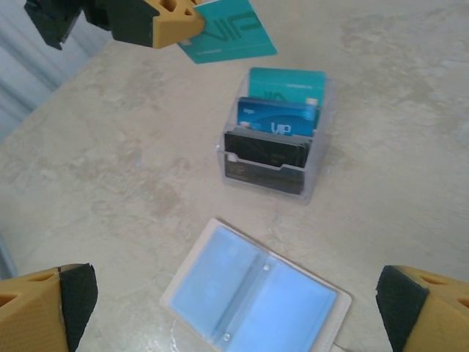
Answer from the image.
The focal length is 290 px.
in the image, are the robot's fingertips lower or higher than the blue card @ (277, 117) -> lower
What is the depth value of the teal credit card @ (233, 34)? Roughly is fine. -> 21 cm
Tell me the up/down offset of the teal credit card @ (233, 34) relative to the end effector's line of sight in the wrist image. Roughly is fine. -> 7 cm up
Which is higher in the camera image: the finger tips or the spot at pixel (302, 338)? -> the finger tips
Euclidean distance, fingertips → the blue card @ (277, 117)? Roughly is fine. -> 24 cm
